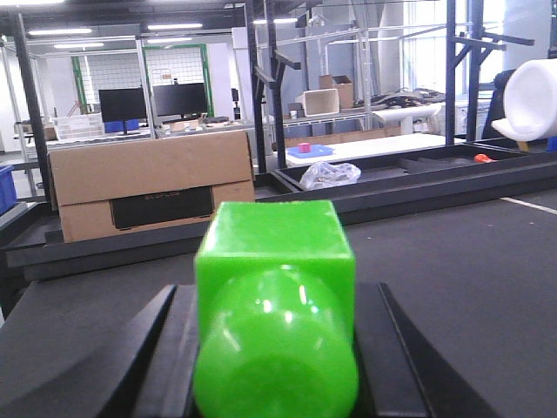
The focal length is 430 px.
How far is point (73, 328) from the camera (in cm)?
75.8
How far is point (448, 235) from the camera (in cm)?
101.3
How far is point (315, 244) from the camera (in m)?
0.093
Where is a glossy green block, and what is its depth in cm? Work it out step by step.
Pixel: (274, 252)
Edge pixels: (197, 309), (354, 309)
Size in pixels = 354 − 197 = 157 px
Real size ≈ 3.2 cm
Distance from the camera = focal length × real size / size in pixels = 430 × 3.2 / 157 = 8.8 cm
